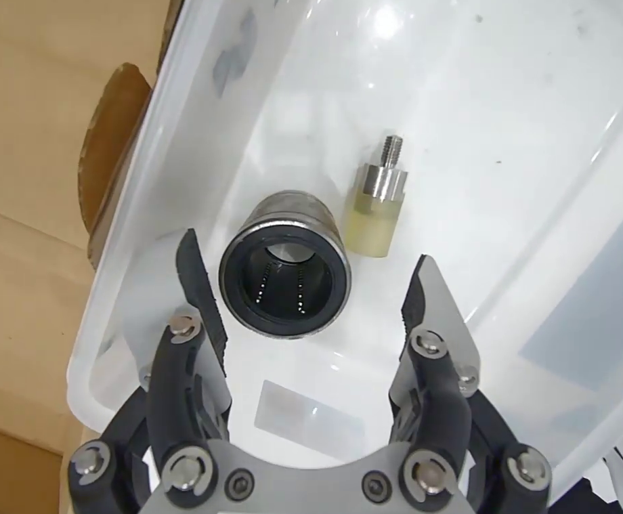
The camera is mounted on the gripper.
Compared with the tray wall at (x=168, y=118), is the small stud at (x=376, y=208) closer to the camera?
no

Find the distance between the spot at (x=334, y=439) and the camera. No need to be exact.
Somewhere near 16 cm.

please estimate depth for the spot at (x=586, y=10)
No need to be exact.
About 15 cm.

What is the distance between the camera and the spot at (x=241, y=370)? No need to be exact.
It's 22 cm away.

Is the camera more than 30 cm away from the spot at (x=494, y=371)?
no

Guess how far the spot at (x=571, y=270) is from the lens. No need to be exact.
Around 21 cm.

